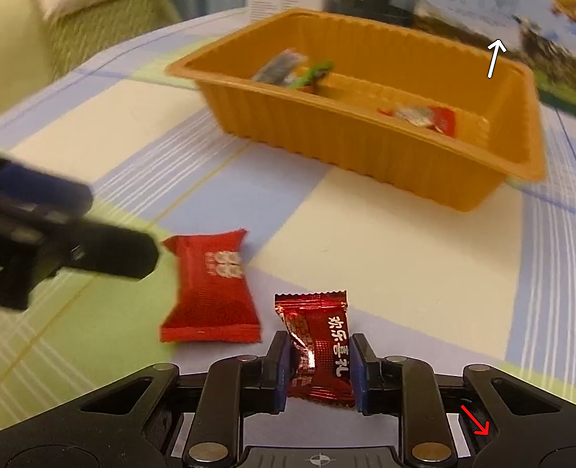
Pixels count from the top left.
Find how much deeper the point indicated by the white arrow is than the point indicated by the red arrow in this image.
The point indicated by the white arrow sits deeper in the scene than the point indicated by the red arrow, by 36 centimeters.

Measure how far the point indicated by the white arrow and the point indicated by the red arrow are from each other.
As the crow flies, the point indicated by the white arrow to the point indicated by the red arrow is 53 centimeters.

